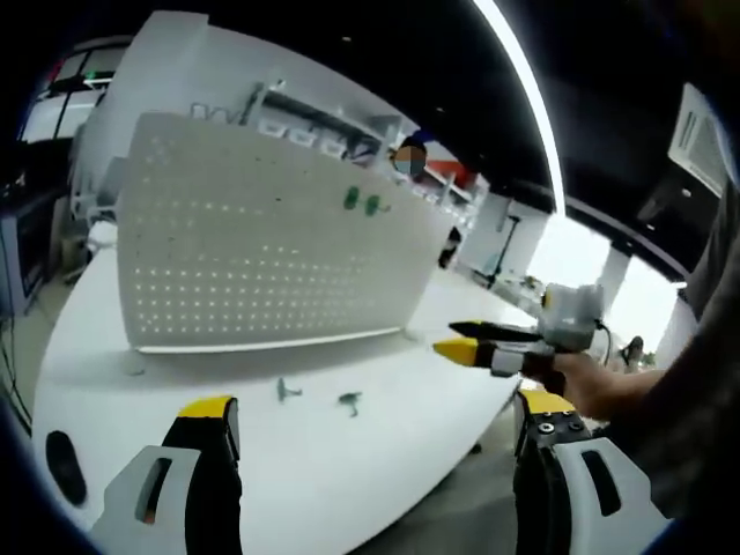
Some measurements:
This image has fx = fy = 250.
Which is farther from the spot the photo was taken from, the white table at x=382, y=445 or pixel x=450, y=148?
Answer: pixel x=450, y=148
camera to the white perforated mounting plate at x=254, y=231 distance pls
I need it in inches. No need to be exact.
Answer: 13
Which one is closer to the lens, pixel x=405, y=153 or pixel x=298, y=222, in this image?
Answer: pixel x=298, y=222
Camera-to-pixel x=516, y=102 range? I need it in inches. No need to be exact.
Answer: 81
Using depth, how far is pixel x=450, y=148 from the white table at x=382, y=445? I need it in inches. No need to be exact.
Answer: 188
What's farther from the viewpoint: pixel x=249, y=407 or pixel x=261, y=461?
Answer: pixel x=249, y=407
